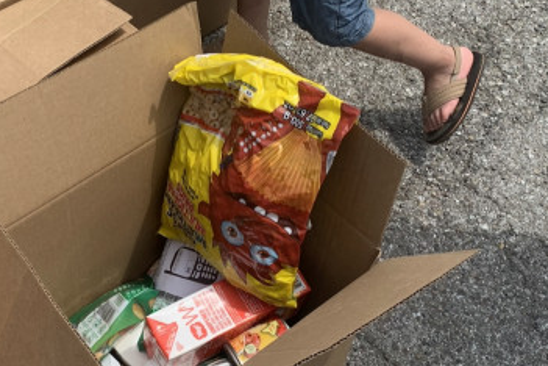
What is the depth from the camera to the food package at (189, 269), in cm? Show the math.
Edges: (161, 251), (218, 279)
Real size across the view ≈ 11.1 cm
Apparent size = √((218 − 161)² + (279 − 251)²) = 64 px
Focal length ≈ 840 px
Distance from the camera = focal length × real size / apparent size = 840 × 11.1 / 64 = 145.7 cm
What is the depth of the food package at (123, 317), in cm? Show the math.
Edges: (81, 339), (153, 284)
Real size across the view ≈ 15.4 cm
Apparent size = √((153 − 81)² + (339 − 284)²) = 91 px
Distance from the camera = focal length × real size / apparent size = 840 × 15.4 / 91 = 142.2 cm
